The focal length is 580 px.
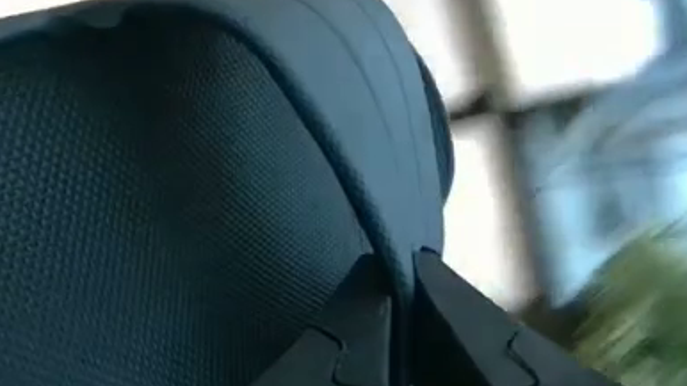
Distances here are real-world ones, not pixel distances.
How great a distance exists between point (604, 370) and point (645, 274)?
0.229 ft

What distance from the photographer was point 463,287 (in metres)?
0.09

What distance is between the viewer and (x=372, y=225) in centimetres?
8.8

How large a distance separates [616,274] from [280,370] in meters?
0.35

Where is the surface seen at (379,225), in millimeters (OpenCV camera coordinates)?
(6, 5, 88)

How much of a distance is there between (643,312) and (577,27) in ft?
0.59

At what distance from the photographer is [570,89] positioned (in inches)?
13.53

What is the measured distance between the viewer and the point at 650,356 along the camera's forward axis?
336 mm

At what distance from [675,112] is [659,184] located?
0.37 m

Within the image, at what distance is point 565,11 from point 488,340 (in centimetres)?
33.2

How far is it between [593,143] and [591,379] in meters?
3.02

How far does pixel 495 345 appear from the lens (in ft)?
0.23

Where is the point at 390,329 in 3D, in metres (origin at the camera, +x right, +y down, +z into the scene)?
(0.006, 0.019, 0.079)

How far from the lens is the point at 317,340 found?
0.07 meters

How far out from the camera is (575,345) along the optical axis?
0.35 metres

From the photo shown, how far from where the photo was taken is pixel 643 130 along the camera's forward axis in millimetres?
2764

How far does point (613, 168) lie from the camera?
2.88m

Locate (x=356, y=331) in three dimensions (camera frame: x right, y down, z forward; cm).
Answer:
(0.2, 1.7, 7.3)
